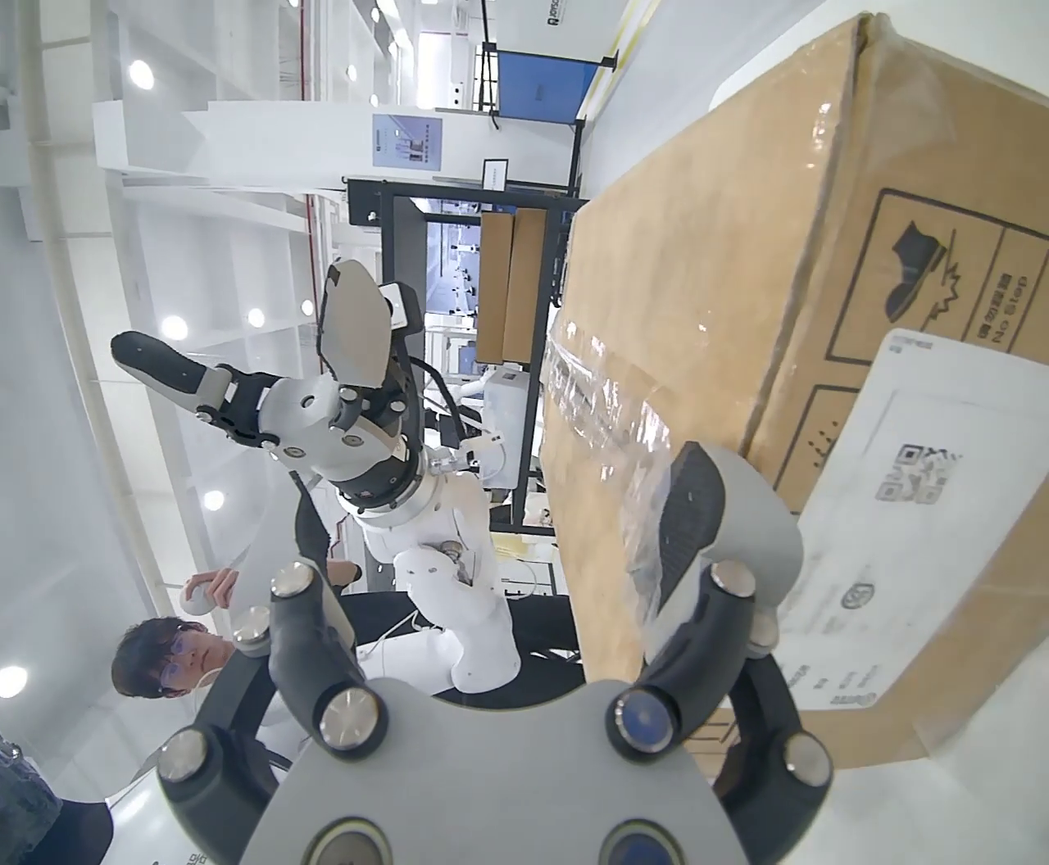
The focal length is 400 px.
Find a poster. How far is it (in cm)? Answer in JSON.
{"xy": [407, 139], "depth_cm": 308.7}
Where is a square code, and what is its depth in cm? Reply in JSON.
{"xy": [918, 472], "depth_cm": 9.7}
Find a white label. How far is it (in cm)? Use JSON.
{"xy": [942, 524], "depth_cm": 10.4}
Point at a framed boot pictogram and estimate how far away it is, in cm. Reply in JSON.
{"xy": [924, 262], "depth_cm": 7.6}
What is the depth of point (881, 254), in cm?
7.6
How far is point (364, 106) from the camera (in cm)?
304.7
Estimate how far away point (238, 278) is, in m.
4.088
